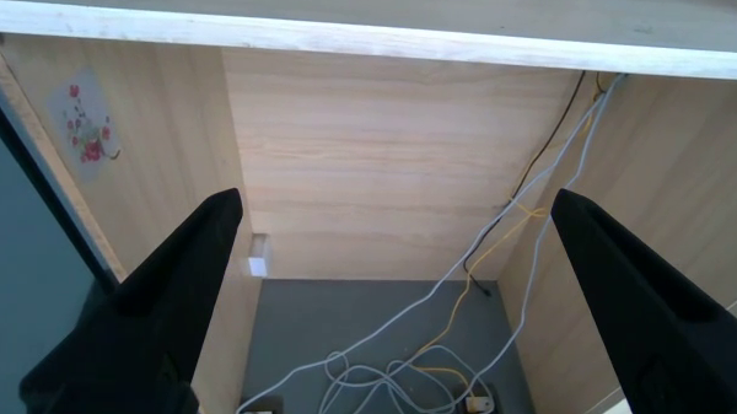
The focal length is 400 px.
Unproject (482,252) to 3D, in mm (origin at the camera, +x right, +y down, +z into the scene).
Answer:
(344, 141, 1238)

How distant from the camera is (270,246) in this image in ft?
3.80

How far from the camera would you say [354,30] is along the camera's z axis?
0.23 m

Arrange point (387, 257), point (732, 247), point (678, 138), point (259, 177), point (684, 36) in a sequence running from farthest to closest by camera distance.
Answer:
point (387, 257)
point (259, 177)
point (678, 138)
point (732, 247)
point (684, 36)

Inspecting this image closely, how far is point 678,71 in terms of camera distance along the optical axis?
10.15 inches

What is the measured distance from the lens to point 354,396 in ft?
3.53

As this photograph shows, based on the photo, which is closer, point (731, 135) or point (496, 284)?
point (731, 135)

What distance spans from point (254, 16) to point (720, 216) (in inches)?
28.38

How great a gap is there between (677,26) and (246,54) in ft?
2.23

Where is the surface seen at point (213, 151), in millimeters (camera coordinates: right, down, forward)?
(-279, -98, 745)

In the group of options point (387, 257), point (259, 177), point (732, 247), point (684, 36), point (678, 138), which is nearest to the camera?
point (684, 36)

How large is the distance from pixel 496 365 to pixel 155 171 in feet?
3.38

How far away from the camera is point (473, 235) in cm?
119.0

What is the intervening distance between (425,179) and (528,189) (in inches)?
10.88

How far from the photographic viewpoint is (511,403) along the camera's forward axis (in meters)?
1.10

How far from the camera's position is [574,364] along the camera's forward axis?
93.8cm

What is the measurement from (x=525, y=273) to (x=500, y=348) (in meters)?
0.24

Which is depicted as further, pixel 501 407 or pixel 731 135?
pixel 501 407

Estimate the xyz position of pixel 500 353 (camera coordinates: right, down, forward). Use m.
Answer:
(0.381, 0.423, 1.169)

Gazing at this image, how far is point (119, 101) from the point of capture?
1.387 ft

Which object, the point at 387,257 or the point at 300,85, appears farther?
the point at 387,257

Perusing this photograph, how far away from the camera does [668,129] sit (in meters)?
0.71

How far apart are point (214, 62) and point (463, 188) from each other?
646 millimetres
